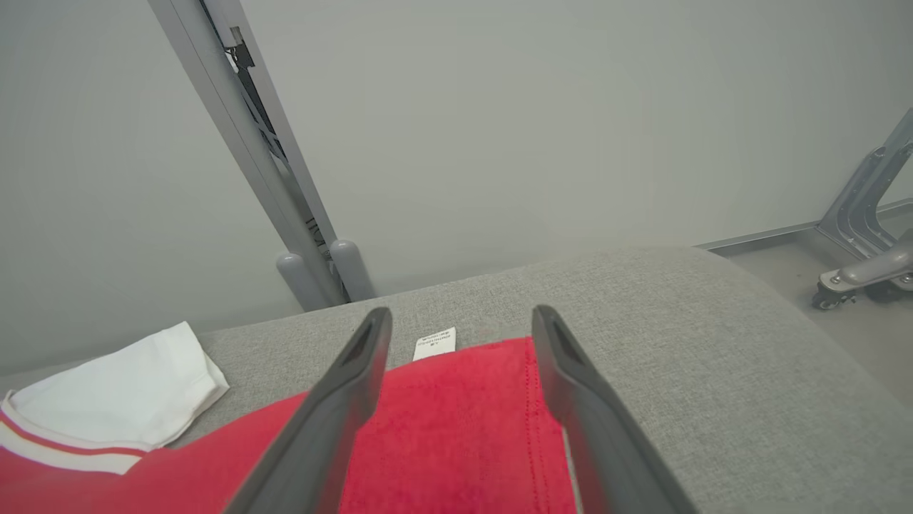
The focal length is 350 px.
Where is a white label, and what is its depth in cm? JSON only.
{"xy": [439, 343], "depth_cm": 23.0}
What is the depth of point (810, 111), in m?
0.481
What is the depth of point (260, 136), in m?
0.395
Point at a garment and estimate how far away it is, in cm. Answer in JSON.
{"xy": [432, 461], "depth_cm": 16.9}
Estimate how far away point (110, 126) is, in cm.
34.5
